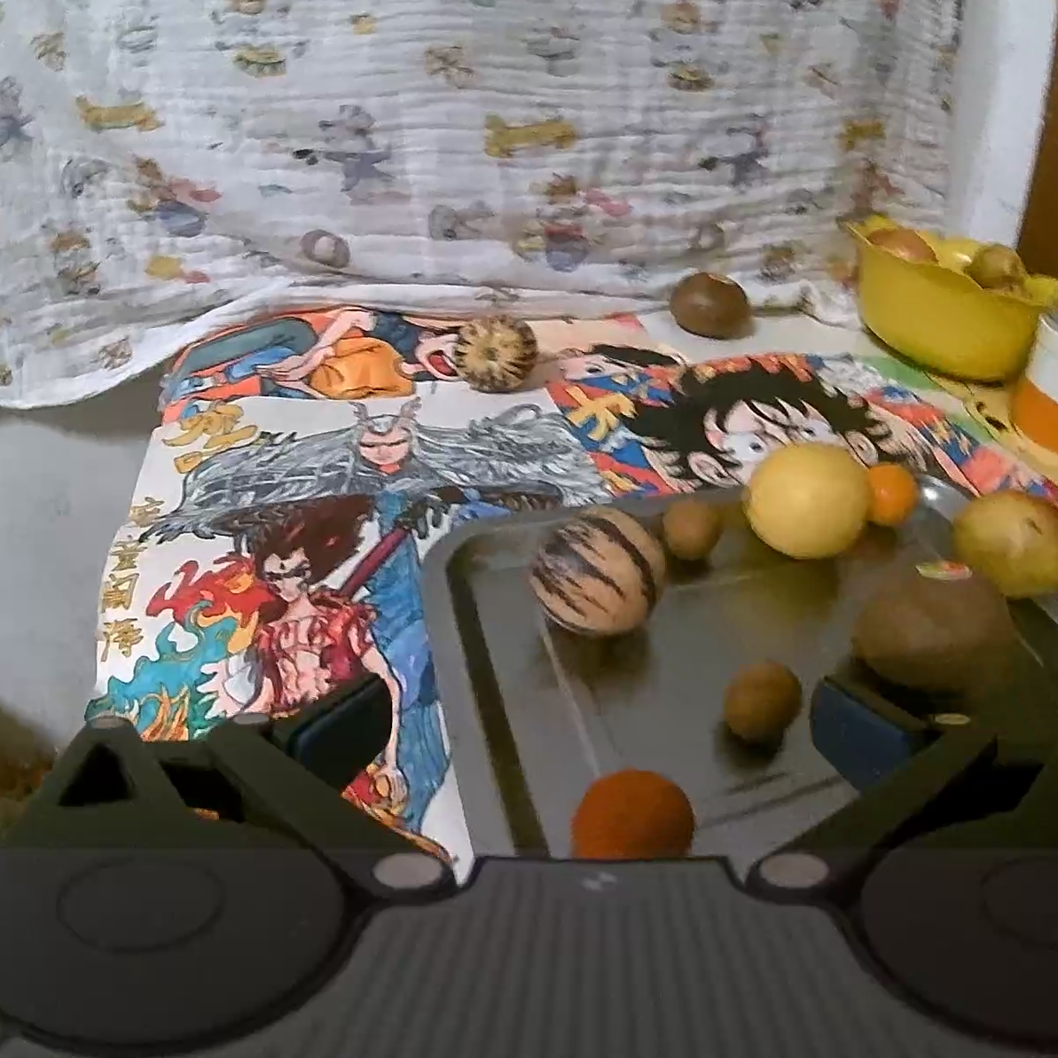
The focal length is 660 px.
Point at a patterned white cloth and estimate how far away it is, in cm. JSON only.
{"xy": [159, 127], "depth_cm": 32.0}
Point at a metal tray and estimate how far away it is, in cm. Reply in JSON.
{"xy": [543, 708], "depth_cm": 22.2}
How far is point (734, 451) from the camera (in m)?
0.38
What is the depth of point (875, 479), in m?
0.32
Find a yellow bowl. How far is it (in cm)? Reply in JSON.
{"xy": [932, 315], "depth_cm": 46.6}
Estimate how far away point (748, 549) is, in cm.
30.5
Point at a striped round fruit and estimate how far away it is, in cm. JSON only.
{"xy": [597, 576], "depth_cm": 22.9}
